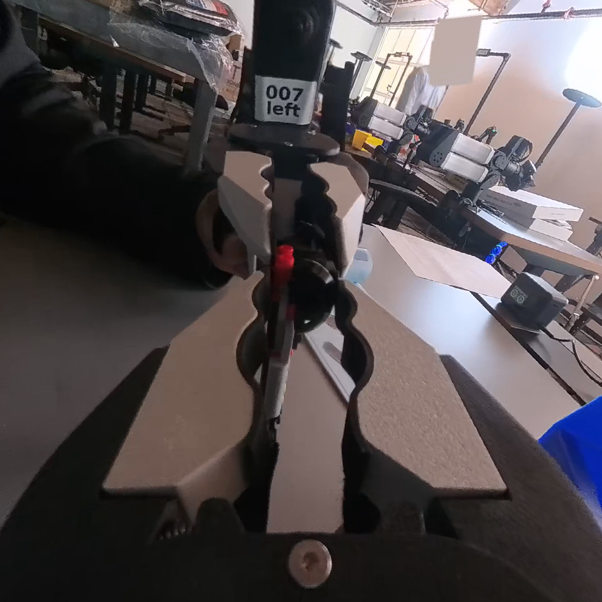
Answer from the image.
Question: At what distance from the camera does point (505, 69) appear, in inches? No need to be exact. Tell me briefly.
Answer: Close to 191 inches.

Question: At what distance from the camera does point (87, 55) appear, in inches? No need to be exact. Tell me briefly.
Answer: Close to 89 inches.

Question: At what distance from the camera does point (330, 346) appear, in inches? No need to be exact. Tell me briefly.
Answer: Close to 13 inches.

Question: At what distance from the camera does point (540, 431) appear, in inches? No need to be exact. Tell me briefly.
Answer: Close to 13 inches.

Question: At what distance from the camera does point (547, 375) appear, in inches? No need to be exact. Tell me briefly.
Answer: Close to 17 inches.

Question: At what distance from the camera does point (357, 165) appear, in inches? No need to be exact. Tell me briefly.
Answer: Close to 9 inches.

Question: What's the distance to point (597, 259) from the camera position, in inches? No need to be exact. Tell me briefly.
Answer: 57 inches from the camera.

